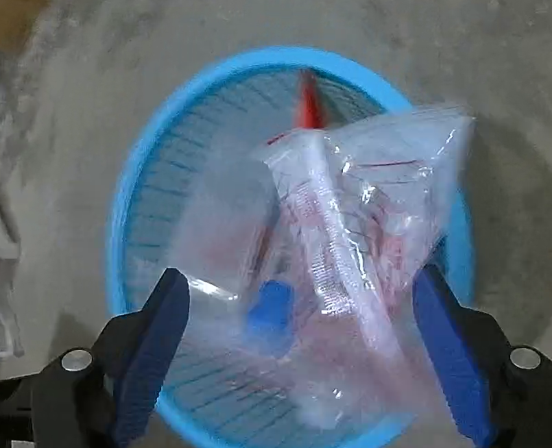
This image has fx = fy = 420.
> From where this photo was taken, how far away is the blue basket at pixel column 134, row 202?
A) 30 cm B) 66 cm
A)
> What's the camera's distance to pixel column 483, row 381?
A) 7 cm B) 15 cm C) 31 cm
A)
> what is distance of pixel column 30, row 316 to the camera
A) 43 cm B) 179 cm C) 364 cm D) 88 cm
D)
> what's the real distance pixel column 479, row 288 to the blue basket at pixel column 134, row 202
A) 32 cm B) 18 cm
A)
> Which object lies further away from the lens, pixel column 479, row 288 or pixel column 459, row 280?
A) pixel column 479, row 288 B) pixel column 459, row 280
A)
> Depth of pixel column 42, row 242 from the viewer?
A) 323 cm B) 166 cm C) 44 cm D) 86 cm
D)
